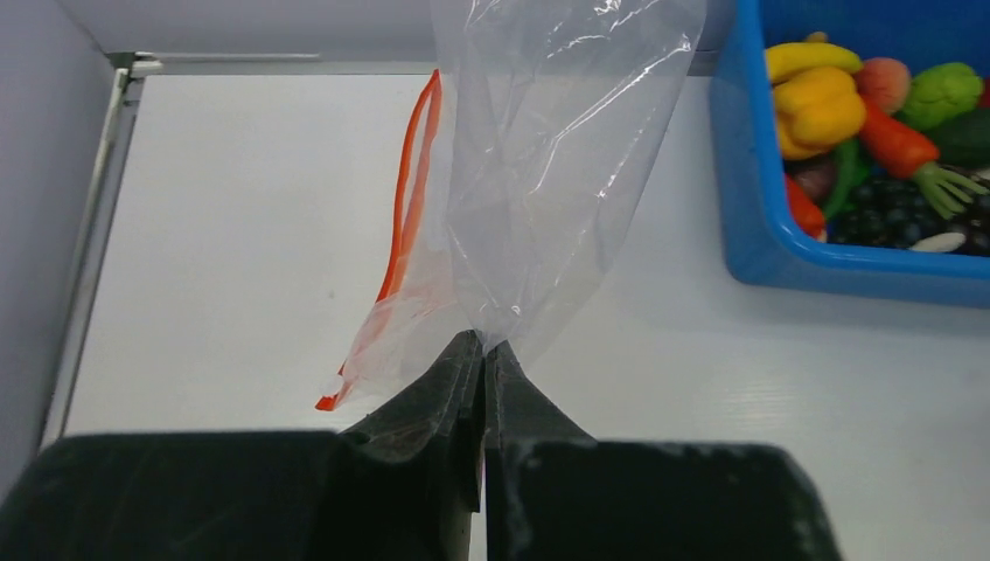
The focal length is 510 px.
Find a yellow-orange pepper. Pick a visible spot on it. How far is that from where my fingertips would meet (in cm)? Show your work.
Where the fingertips would meet: at (485, 342), depth ≈ 14.9 cm
Yellow-orange pepper: at (820, 108), depth ≈ 40.3 cm
Forward = object depth − fingertip depth = 40.3 − 14.9 = 25.4 cm
Right of the fingertips ≈ 26.1 cm
Down from the fingertips ≈ -16.0 cm
Straight-line distance = √(forward² + right² + down²) = √(25.4² + 26.1² + (-16.0)²) = 39.8 cm
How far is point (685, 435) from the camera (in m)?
0.418
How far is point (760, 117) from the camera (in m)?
0.387
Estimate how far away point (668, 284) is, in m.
0.467
